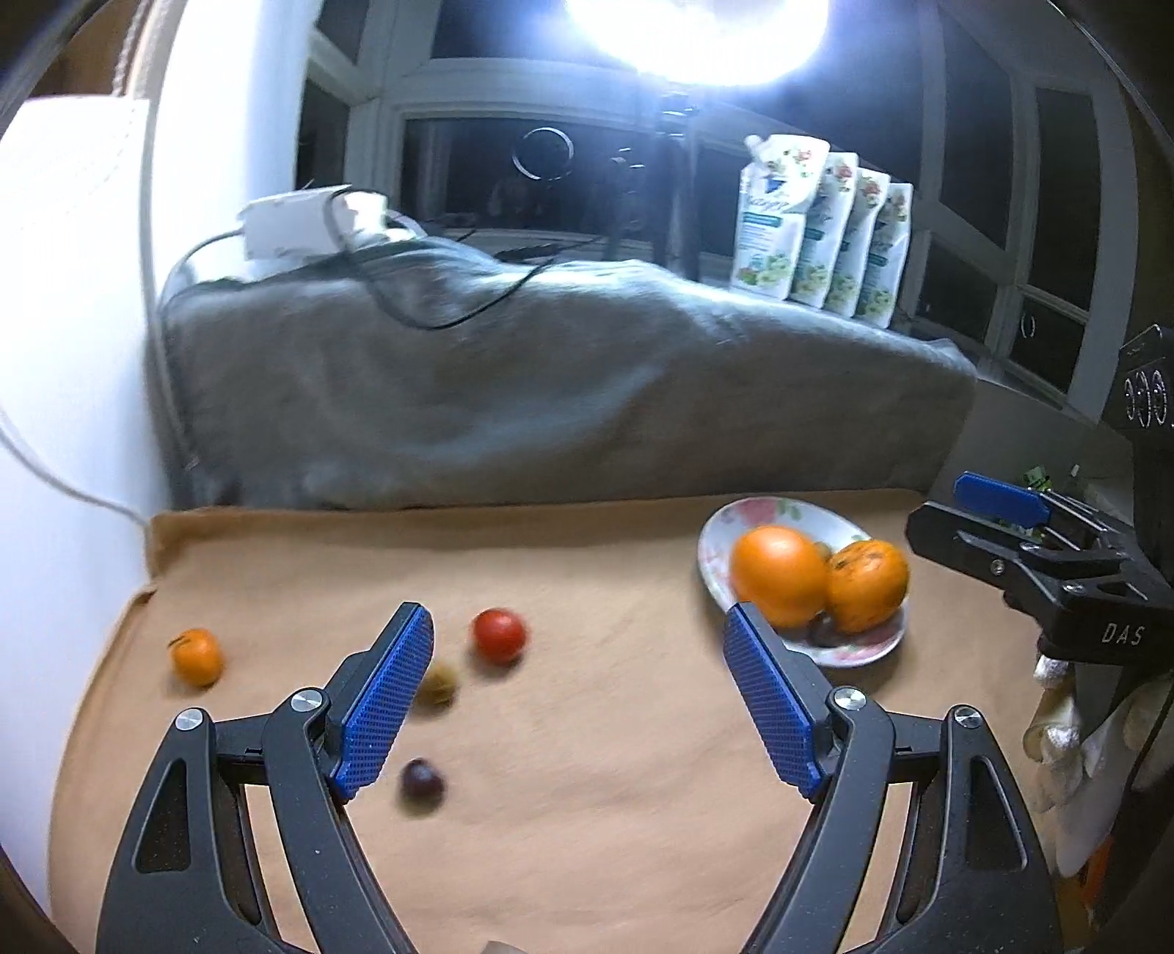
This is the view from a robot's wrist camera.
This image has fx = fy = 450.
The red tomato at pixel <500, 635> — how wide is it in reality?
3.1 cm.
Farther one, the dull yellowish fruit at pixel <439, 685> or the tan cloth at pixel <588, 845>?
A. the dull yellowish fruit B. the tan cloth
A.
